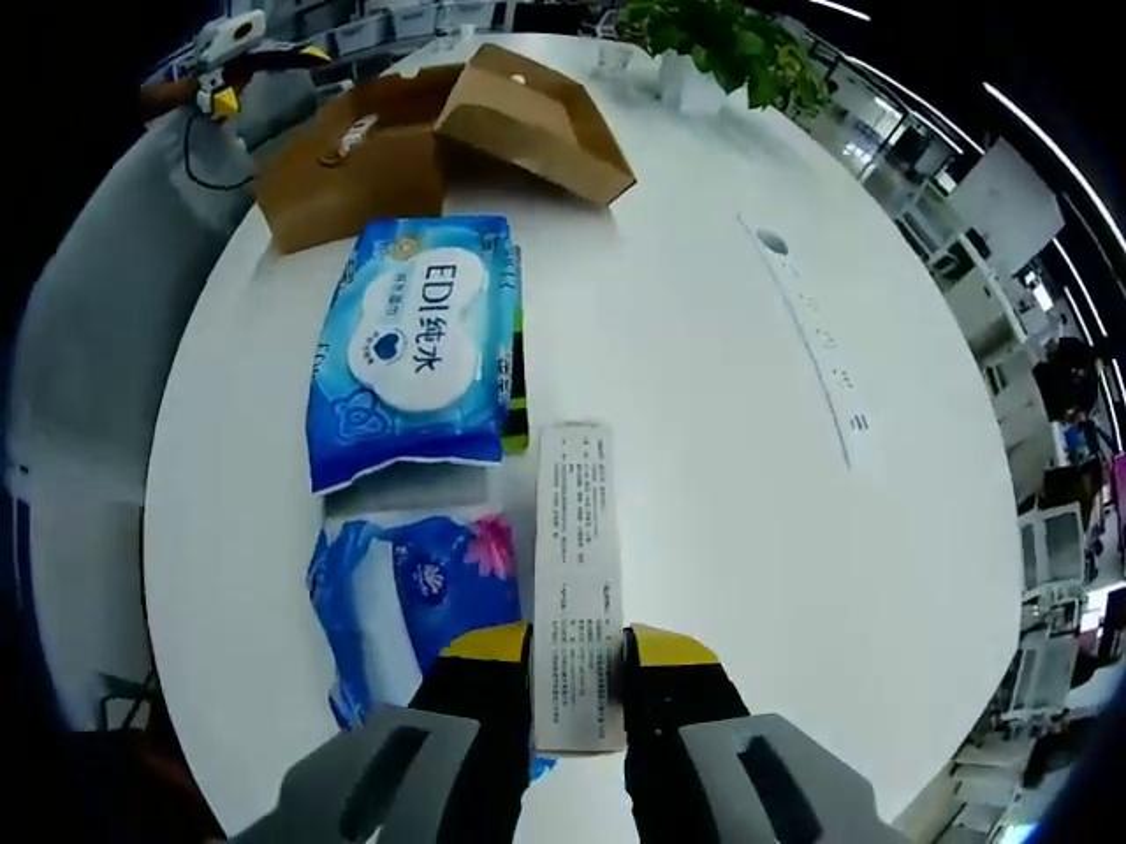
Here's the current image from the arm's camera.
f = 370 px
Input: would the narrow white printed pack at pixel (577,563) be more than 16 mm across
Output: Yes
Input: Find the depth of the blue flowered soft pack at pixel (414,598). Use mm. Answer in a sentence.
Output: The depth at the blue flowered soft pack at pixel (414,598) is 116 mm.
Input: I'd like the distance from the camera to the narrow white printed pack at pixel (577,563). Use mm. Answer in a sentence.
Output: The picture puts the narrow white printed pack at pixel (577,563) at a depth of 116 mm.
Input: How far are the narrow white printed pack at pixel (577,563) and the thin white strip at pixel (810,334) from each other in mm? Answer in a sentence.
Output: The segment joining the narrow white printed pack at pixel (577,563) and the thin white strip has a length of 299 mm.
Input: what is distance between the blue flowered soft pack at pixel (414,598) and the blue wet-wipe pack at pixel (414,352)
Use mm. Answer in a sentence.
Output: The estimated distance from the blue wet-wipe pack at pixel (414,352) to the blue flowered soft pack at pixel (414,598) is 119 mm.
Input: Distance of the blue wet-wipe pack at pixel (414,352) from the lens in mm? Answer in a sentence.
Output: From where the picture was taken, the blue wet-wipe pack at pixel (414,352) is about 171 mm away.
